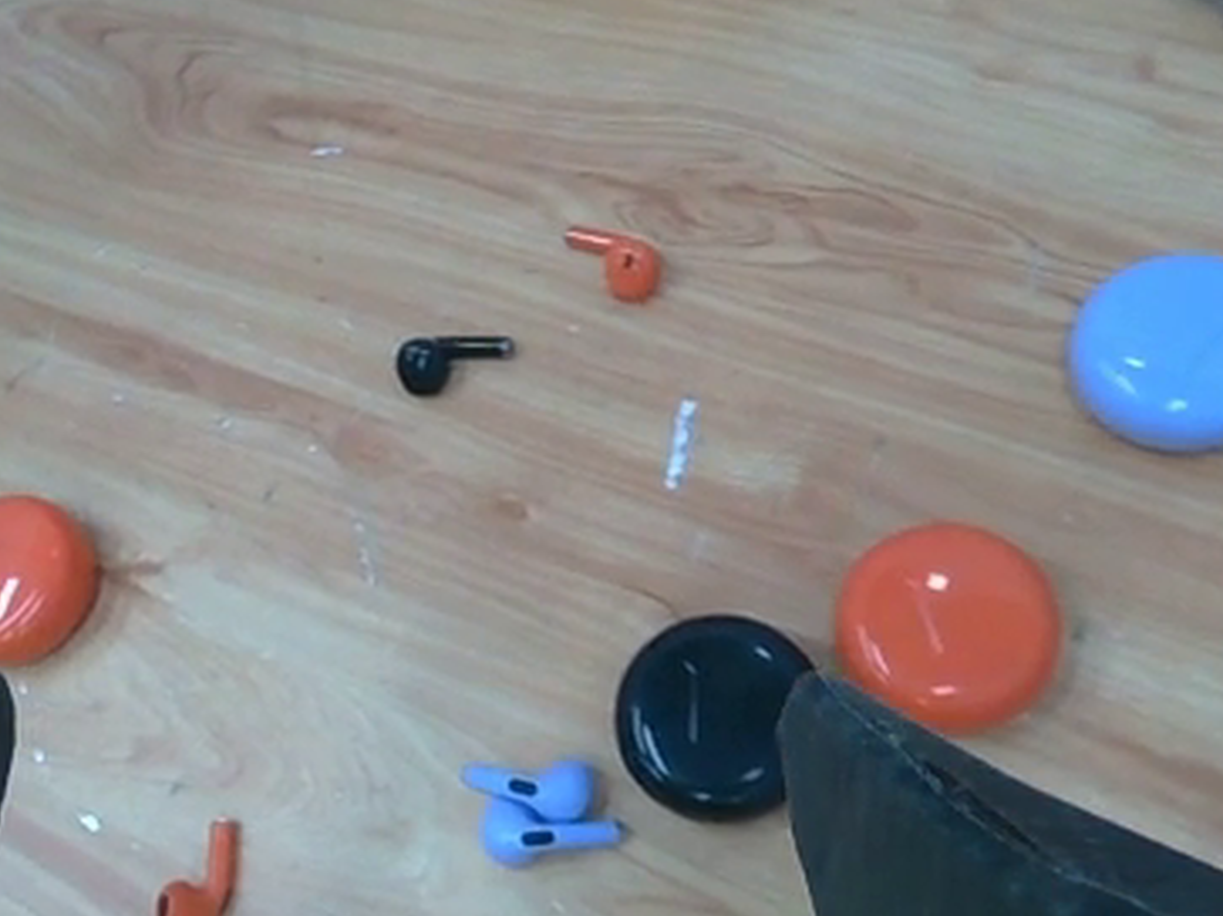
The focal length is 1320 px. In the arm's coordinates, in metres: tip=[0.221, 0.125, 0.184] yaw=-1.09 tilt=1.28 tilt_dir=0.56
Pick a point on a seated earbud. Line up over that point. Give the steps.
Seated earbud: at (560, 796)
Going straight down, the gripper lands at: (606, 913)
Offset right in the picture ~ -0.008 m
Offset up in the picture ~ 0.026 m
Picture right, in the arm's axes = (cos(yaw), sin(yaw)) = (cos(-1.09), sin(-1.09)) = (0.462, -0.887)
Picture up, in the arm's axes = (-sin(yaw), cos(yaw)) = (0.887, 0.462)
Move = offset right * picture right + offset up * picture up = -0.008 * (0.462, -0.887) + 0.026 * (0.887, 0.462) = (0.019, 0.019) m
Goal = tip + move = (0.221, 0.125) + (0.019, 0.019) = (0.240, 0.144) m
Distance to move = sqrt(0.019**2 + 0.019**2) = 0.027 m
Lined up already (within 0.02 m)? 0.027 >= 0.02, so no
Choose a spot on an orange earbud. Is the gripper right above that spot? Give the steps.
Orange earbud: at (193, 907)
Going straight down, the gripper lands at: (606, 913)
Offset right in the picture ~ -0.102 m
Offset up in the picture ~ 0.004 m
Picture right, in the arm's axes = (cos(yaw), sin(yaw)) = (cos(-1.09), sin(-1.09)) = (0.462, -0.887)
Picture up, in the arm's axes = (-sin(yaw), cos(yaw)) = (0.887, 0.462)
Move = offset right * picture right + offset up * picture up = -0.102 * (0.462, -0.887) + 0.004 * (0.887, 0.462) = (-0.044, 0.092) m
Goal = tip + move = (0.221, 0.125) + (-0.044, 0.092) = (0.177, 0.217) m
Distance to move = sqrt((-0.044)**2 + 0.092**2) = 0.102 m
Lined up (within 0.02 m)? 0.102 >= 0.02, so no
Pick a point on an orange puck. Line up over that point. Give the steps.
Orange puck: at (948, 621)
Going straight down, the gripper lands at: (606, 913)
Offset right in the picture ~ 0.082 m
Offset up in the picture ~ 0.059 m
Picture right, in the arm's axes = (cos(yaw), sin(yaw)) = (cos(-1.09), sin(-1.09)) = (0.462, -0.887)
Picture up, in the arm's axes = (-sin(yaw), cos(yaw)) = (0.887, 0.462)
Move = offset right * picture right + offset up * picture up = 0.082 * (0.462, -0.887) + 0.059 * (0.887, 0.462) = (0.090, -0.045) m
Goal = tip + move = (0.221, 0.125) + (0.090, -0.045) = (0.311, 0.080) m
Distance to move = sqrt(0.090**2 + (-0.045)**2) = 0.101 m
Lined up already (within 0.02 m)? 0.101 >= 0.02, so no
